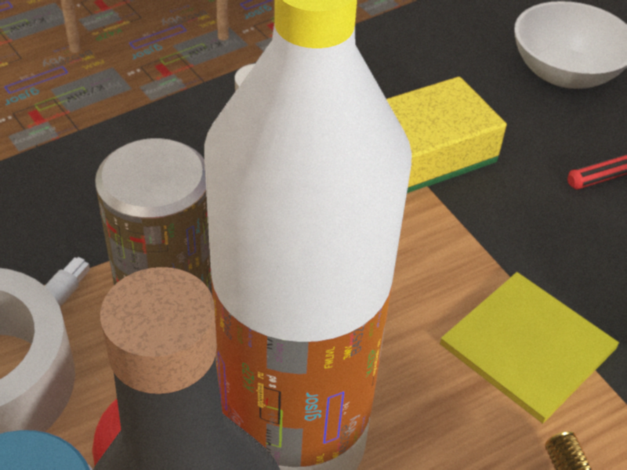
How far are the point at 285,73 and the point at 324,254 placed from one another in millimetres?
77

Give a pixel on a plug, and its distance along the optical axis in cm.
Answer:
(67, 280), 62.1 cm

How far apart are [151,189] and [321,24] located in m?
0.226

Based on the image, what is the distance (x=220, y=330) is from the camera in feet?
1.488

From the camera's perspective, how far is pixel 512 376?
0.591m

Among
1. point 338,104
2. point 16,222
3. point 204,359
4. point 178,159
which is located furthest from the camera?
point 16,222

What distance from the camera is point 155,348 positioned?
0.779ft

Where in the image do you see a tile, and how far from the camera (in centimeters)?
[529, 346], 60.8 centimeters

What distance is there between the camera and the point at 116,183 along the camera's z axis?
0.532 meters

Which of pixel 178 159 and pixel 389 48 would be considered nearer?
pixel 178 159

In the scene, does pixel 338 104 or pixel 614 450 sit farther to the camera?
pixel 614 450

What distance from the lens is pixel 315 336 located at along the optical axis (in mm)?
419

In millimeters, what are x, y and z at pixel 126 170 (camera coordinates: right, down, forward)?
(-109, -38, 539)

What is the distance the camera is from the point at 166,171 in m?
0.540

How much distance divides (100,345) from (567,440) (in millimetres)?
297

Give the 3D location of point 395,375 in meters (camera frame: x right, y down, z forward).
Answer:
(0.053, 0.091, 0.597)

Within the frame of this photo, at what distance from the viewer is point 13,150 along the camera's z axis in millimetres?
2104

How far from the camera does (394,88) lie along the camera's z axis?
79.8 centimetres

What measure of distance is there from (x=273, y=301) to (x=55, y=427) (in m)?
0.227
